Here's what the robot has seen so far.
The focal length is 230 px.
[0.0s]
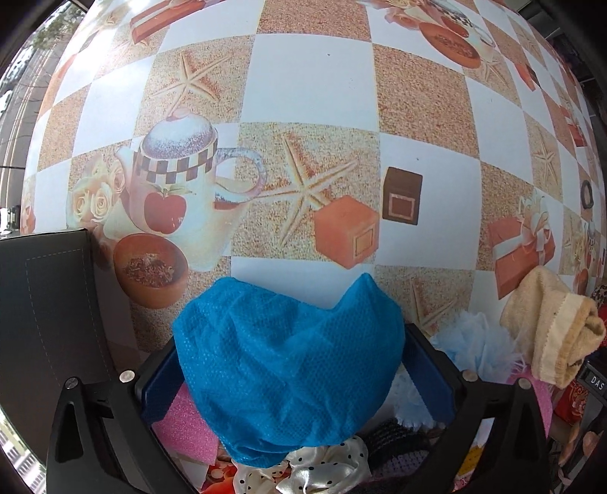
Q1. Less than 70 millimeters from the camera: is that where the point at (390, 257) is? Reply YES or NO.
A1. NO

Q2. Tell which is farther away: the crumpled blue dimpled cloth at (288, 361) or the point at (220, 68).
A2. the point at (220, 68)

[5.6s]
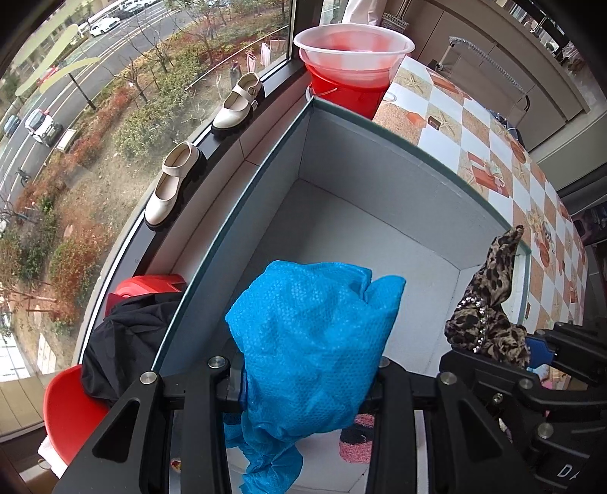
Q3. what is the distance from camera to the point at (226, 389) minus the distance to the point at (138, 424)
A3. 26 millimeters

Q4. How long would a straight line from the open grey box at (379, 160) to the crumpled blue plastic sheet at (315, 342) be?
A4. 124 millimeters

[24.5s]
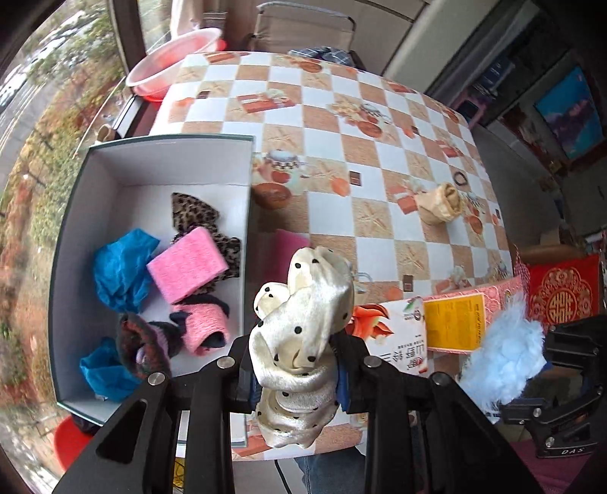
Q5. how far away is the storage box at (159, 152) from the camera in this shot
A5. 209 millimeters

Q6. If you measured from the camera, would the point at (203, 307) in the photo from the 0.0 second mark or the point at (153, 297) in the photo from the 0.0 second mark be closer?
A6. the point at (203, 307) in the photo from the 0.0 second mark

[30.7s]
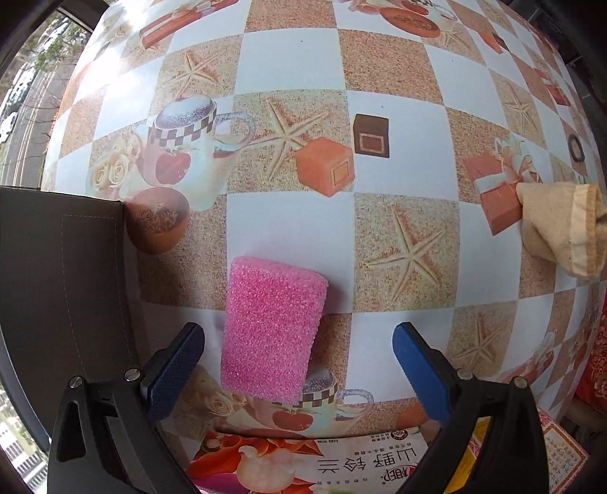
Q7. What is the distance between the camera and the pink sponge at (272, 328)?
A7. 101 millimeters

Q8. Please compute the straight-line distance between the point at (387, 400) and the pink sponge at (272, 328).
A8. 94 millimeters

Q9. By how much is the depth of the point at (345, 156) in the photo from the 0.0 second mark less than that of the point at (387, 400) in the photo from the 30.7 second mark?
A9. 27 millimeters

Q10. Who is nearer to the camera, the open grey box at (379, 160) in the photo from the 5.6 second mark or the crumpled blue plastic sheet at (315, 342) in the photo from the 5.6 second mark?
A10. the crumpled blue plastic sheet

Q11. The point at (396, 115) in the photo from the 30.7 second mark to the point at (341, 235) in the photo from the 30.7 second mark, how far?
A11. 78 millimeters

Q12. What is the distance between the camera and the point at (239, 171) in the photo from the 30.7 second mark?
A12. 114 millimeters

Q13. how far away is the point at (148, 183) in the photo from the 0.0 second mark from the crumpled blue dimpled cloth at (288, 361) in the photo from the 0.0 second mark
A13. 107 millimeters

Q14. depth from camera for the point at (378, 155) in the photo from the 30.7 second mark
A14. 109 millimeters

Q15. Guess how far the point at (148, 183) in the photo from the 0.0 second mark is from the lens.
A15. 97 millimeters

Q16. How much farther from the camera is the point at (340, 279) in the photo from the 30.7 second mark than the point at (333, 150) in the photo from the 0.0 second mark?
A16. 22 millimeters

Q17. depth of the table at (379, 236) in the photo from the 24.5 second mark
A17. 323 millimeters

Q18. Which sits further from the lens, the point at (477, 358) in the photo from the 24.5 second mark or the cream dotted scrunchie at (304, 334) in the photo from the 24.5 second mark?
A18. the point at (477, 358) in the photo from the 24.5 second mark

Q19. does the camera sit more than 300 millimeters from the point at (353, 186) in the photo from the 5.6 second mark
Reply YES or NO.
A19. NO

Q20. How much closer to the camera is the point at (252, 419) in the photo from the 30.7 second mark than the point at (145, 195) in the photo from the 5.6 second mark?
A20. 457 millimeters

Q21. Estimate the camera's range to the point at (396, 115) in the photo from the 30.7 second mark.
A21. 106 millimeters

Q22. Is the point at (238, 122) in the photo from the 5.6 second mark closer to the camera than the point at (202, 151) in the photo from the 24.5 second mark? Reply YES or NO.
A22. NO

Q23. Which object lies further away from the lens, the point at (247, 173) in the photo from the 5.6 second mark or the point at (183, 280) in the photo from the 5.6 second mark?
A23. the point at (247, 173) in the photo from the 5.6 second mark

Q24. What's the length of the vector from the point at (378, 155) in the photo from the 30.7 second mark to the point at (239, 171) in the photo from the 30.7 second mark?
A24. 74 millimeters

